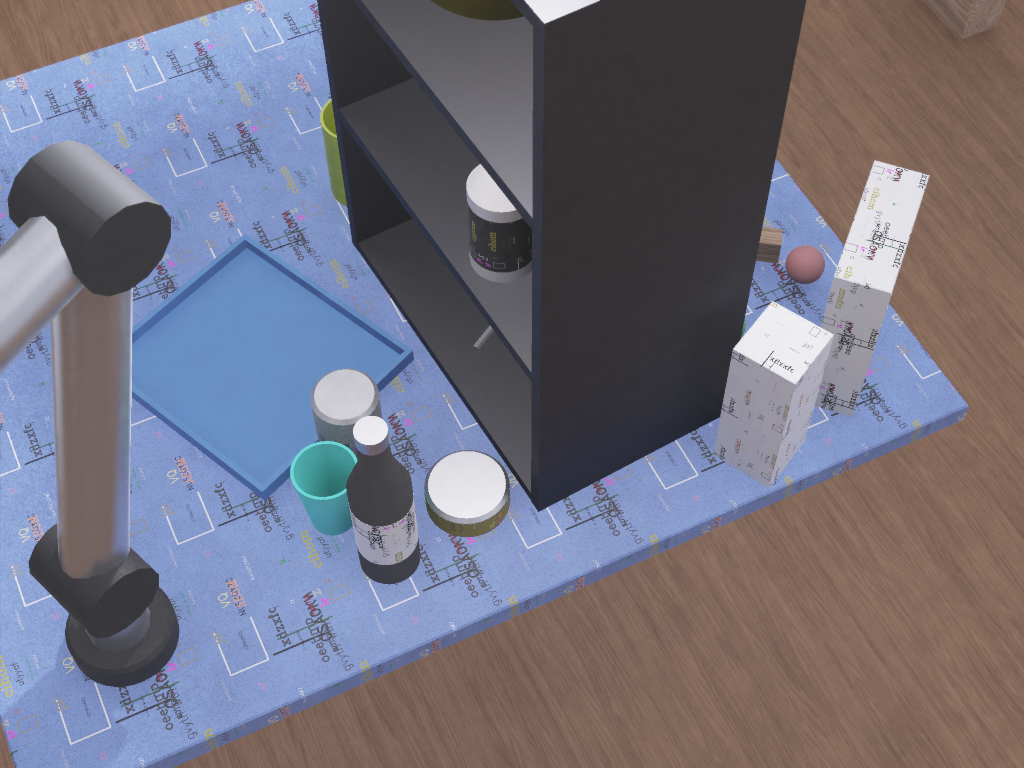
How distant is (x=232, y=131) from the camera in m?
1.849

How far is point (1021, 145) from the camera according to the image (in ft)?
9.004

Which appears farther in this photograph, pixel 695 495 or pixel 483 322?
pixel 483 322

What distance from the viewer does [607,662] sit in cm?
219.3

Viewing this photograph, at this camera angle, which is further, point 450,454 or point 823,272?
point 823,272

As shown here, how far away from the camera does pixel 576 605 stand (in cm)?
224.3

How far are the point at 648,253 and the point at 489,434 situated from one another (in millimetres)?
360

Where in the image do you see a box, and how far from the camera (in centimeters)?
[867, 280], 144.5 centimeters

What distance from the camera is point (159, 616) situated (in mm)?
1451

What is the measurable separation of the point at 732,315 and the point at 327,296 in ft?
1.534

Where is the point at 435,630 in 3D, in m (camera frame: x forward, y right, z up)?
(1.479, -0.073, -0.236)

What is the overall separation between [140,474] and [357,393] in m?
0.262

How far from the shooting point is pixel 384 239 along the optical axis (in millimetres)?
1734

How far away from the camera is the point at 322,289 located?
169.0 cm

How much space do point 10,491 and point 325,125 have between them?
52.2 cm

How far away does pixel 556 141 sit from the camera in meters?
1.117

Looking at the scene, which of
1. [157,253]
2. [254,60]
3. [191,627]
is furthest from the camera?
[254,60]

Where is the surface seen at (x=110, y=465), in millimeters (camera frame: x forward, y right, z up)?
(1235, -320, -65)
